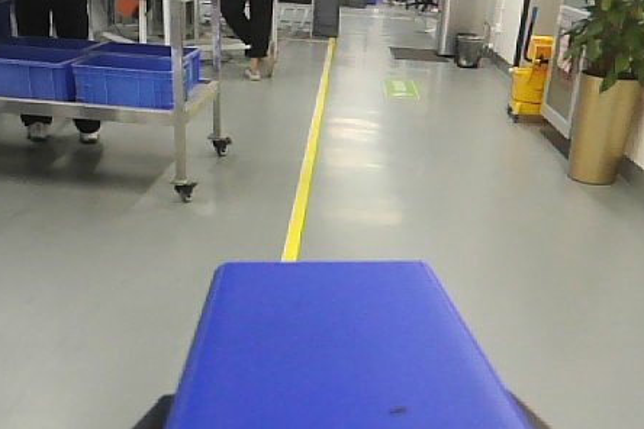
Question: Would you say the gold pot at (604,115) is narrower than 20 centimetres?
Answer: no

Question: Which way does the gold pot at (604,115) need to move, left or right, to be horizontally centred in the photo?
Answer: left

